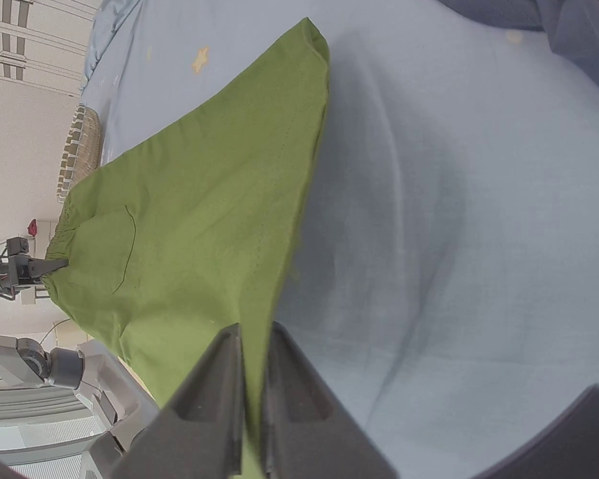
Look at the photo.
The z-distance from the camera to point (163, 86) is 276 millimeters.
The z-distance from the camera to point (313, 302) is 160 millimeters.
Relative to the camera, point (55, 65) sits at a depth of 1008 millimeters.
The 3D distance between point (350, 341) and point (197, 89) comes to 278 millimeters.
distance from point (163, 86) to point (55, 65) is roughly 2092 millimeters
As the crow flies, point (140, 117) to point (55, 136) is 3064 millimeters.
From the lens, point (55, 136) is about 1814 millimeters away.
